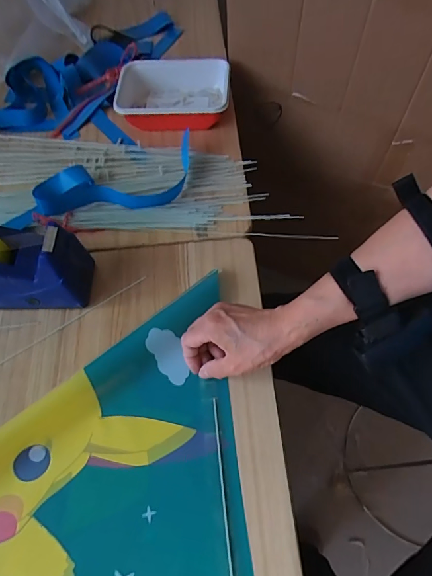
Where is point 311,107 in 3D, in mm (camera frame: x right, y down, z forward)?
(152, -284, 612)

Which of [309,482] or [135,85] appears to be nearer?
[135,85]

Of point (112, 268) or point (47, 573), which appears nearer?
point (47, 573)

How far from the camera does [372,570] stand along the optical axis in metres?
0.702

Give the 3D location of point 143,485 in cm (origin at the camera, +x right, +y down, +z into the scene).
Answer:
(-7.3, 20.0, 35.7)

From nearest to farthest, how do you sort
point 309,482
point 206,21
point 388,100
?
point 388,100 → point 206,21 → point 309,482

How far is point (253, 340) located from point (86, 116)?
1.567ft

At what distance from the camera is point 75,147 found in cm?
58.4

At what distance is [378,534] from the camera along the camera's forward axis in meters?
0.738

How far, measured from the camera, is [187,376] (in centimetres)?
40.7

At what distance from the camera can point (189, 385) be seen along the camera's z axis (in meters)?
0.401

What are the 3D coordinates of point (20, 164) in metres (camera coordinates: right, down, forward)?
(-0.293, -0.182, 0.576)

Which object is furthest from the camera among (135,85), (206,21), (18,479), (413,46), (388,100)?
(206,21)

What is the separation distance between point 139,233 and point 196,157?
0.498 ft

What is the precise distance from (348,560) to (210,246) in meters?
0.707

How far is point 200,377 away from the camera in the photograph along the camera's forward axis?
0.400 metres

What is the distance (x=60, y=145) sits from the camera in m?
0.588

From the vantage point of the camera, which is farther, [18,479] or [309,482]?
[309,482]

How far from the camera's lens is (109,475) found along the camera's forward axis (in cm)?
36.3

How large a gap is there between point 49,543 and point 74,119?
1.892 ft

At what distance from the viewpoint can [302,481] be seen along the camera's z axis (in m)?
0.793

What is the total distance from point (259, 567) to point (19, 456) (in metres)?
0.260

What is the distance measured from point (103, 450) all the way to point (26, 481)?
0.081 metres
